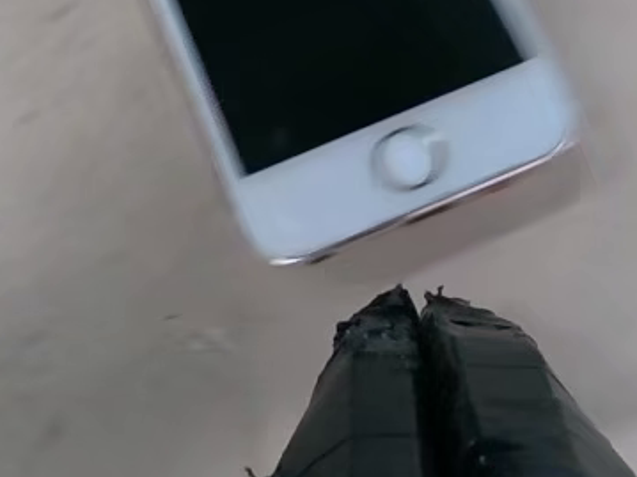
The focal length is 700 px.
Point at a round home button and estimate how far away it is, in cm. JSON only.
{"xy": [410, 155], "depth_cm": 11.3}
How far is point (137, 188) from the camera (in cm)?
12.6
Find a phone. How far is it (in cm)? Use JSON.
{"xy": [375, 78], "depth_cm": 11.4}
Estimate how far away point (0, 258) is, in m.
0.127
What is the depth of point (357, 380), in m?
0.073
